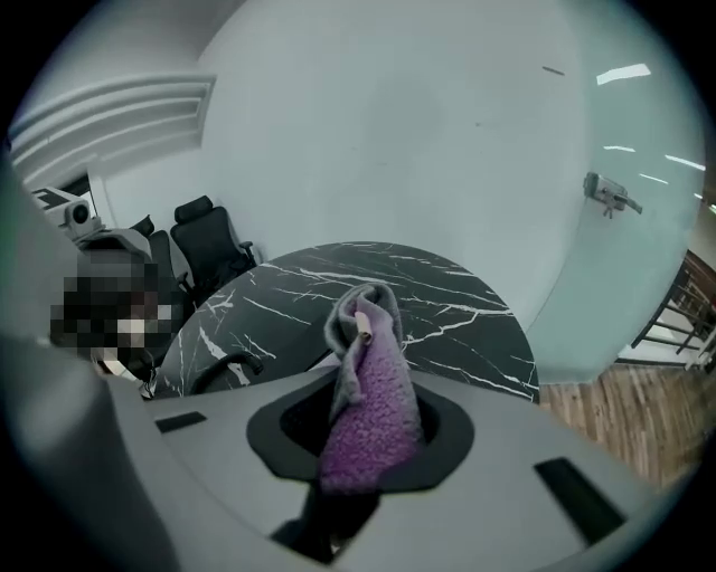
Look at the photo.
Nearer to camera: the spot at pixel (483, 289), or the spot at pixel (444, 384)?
The spot at pixel (444, 384) is closer.
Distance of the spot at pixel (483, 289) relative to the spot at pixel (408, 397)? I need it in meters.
Just about 0.380 m.
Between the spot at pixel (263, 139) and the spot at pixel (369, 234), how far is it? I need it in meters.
About 0.870 m apart.
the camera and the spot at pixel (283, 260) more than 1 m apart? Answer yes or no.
no
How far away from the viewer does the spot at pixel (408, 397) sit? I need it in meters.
It's 0.067 m away.
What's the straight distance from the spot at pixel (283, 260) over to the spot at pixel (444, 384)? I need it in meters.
That's roughly 0.607 m.
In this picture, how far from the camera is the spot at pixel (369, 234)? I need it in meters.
Estimated at 0.786 m.
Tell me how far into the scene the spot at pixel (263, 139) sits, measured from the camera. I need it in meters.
Somewhere near 0.732 m.
